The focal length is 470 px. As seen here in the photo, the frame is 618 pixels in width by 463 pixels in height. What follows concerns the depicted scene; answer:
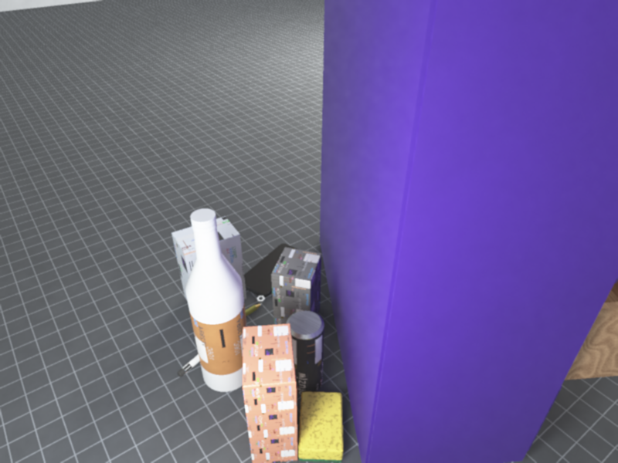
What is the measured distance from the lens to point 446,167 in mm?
356

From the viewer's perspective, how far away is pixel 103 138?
1445mm

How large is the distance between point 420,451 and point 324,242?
447mm

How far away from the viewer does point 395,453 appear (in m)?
0.60

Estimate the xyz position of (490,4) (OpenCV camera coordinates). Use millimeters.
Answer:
(111, -139, 290)

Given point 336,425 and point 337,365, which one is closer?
point 336,425

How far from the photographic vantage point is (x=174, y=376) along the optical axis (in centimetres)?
74.8

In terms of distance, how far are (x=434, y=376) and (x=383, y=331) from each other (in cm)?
9.5

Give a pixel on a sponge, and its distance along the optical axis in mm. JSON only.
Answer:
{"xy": [320, 427], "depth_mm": 646}

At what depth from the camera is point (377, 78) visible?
1.420 ft

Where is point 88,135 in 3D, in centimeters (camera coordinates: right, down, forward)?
(-68.0, -29.7, 146.2)

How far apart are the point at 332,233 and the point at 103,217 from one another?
0.60 meters

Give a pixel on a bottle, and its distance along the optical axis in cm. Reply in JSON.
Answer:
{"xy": [215, 307], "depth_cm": 62.0}

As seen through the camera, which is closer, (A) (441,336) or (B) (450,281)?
(B) (450,281)

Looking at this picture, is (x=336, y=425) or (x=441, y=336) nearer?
(x=441, y=336)

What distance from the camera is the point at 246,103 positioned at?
1683 mm

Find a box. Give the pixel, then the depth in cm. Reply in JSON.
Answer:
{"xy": [269, 393], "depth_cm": 54.6}

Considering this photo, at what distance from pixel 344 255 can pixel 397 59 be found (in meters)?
0.37

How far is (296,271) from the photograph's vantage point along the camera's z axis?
758 mm

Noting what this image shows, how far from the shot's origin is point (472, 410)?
0.56 m
